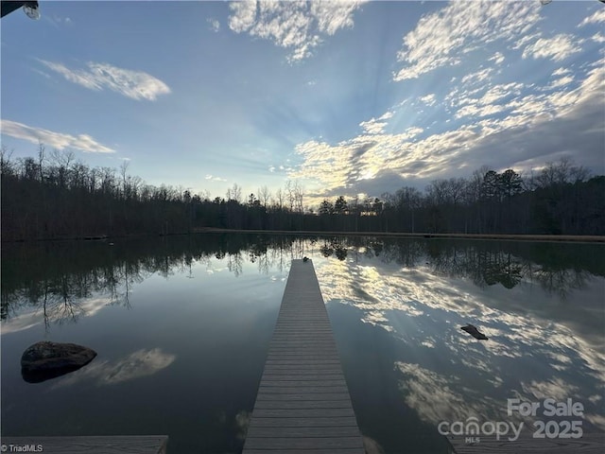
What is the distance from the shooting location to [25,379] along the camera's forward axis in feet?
15.5

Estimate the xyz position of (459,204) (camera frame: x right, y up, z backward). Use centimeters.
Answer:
(2590, 366, -4541)

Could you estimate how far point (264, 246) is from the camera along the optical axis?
87.9 ft

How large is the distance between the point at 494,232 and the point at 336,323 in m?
43.4

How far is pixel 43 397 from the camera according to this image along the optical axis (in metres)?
4.24

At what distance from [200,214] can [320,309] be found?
5352cm

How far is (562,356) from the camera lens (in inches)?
211

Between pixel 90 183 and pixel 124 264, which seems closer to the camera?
pixel 124 264

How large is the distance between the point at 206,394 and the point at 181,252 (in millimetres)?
20246

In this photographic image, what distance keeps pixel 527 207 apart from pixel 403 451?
45.0 m

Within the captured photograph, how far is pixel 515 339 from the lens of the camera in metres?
6.15

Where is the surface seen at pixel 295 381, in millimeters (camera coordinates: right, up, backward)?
(-98, -2146, -3832)

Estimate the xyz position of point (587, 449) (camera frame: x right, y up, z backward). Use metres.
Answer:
(2.22, -1.73, -2.15)

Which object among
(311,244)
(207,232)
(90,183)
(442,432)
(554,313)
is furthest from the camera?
(207,232)

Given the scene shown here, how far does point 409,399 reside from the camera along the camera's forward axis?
13.4 ft

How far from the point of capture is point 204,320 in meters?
7.56

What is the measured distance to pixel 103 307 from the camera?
867cm

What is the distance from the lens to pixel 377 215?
5050 cm

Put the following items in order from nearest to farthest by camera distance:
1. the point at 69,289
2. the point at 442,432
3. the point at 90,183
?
the point at 442,432 < the point at 69,289 < the point at 90,183

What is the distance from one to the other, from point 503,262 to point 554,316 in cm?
960

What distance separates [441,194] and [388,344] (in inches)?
1937

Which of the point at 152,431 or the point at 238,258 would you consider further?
the point at 238,258

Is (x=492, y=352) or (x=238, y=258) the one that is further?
(x=238, y=258)
